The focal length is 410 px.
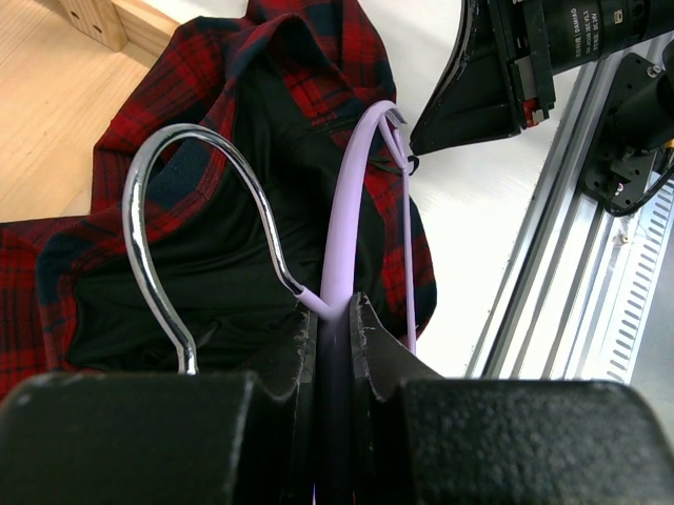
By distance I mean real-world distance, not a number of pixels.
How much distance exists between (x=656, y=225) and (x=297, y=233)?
1.327 feet

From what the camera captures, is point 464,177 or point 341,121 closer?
point 341,121

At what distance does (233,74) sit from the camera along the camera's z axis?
0.819 feet

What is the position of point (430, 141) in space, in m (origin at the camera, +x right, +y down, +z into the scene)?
(0.074, -0.089, 0.329)

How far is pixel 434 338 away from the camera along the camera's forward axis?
0.380 meters

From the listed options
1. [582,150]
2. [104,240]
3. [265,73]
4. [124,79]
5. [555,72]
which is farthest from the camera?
[582,150]

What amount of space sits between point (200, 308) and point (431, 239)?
226mm

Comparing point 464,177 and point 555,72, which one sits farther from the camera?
point 464,177

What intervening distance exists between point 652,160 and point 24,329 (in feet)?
2.007

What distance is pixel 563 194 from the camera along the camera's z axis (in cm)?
44.4

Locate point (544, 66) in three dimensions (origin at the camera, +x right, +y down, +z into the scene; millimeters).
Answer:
(130, -116, 255)

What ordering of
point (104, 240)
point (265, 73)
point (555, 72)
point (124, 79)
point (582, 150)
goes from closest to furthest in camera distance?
1. point (104, 240)
2. point (555, 72)
3. point (265, 73)
4. point (124, 79)
5. point (582, 150)

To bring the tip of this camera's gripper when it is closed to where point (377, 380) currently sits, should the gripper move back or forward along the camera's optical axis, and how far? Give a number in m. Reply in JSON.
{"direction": "back", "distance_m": 0.074}

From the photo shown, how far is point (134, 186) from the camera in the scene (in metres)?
0.099

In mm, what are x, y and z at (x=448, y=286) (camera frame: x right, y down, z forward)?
(106, 32, 394)

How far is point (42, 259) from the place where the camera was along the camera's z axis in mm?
207

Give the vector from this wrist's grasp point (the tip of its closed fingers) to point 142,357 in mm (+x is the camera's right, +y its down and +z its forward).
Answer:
(-120, 48, 108)

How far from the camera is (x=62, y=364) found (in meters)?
0.212

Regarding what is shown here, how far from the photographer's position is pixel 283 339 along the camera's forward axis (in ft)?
0.332

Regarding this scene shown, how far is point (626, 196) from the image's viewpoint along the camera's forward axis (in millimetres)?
442

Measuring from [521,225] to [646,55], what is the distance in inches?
11.69

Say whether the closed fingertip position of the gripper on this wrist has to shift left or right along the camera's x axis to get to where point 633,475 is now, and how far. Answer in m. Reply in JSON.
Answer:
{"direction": "right", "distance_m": 0.024}

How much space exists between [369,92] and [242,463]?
366 millimetres

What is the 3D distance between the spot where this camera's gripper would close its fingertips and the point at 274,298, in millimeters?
167

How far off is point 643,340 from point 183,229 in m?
0.453

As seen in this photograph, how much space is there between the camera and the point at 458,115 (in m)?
0.302

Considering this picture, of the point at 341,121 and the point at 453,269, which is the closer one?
the point at 341,121
